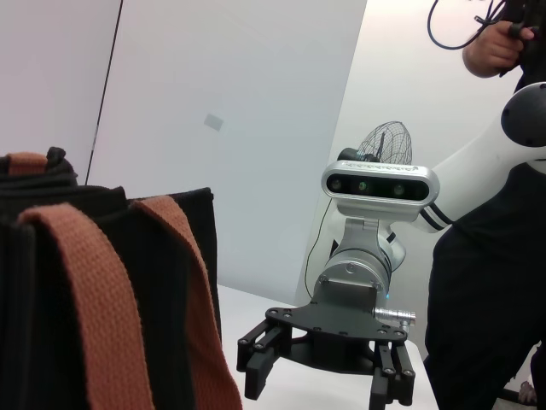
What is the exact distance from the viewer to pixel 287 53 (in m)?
0.840

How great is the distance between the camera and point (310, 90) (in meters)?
0.851

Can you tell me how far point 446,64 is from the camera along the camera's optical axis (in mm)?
2245

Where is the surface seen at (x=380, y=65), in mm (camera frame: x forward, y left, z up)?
(2248, -485, 611)

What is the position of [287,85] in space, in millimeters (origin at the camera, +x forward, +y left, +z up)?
(849, -34, 198)

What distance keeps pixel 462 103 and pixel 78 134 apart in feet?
6.138

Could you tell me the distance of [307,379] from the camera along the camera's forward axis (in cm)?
60.4

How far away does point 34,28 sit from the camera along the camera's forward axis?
689 mm

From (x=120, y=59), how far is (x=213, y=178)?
24.4cm

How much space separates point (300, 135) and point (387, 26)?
157.6 centimetres

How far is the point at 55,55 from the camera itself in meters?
0.742

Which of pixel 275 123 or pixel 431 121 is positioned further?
pixel 431 121

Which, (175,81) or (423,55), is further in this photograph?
(423,55)

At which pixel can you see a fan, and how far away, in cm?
(384, 144), 230.1 cm

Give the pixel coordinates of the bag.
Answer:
(148, 290)

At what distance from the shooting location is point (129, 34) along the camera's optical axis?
2.779ft

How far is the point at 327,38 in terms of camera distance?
838mm

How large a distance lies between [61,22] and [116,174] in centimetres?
25.0

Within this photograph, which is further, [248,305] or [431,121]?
[431,121]
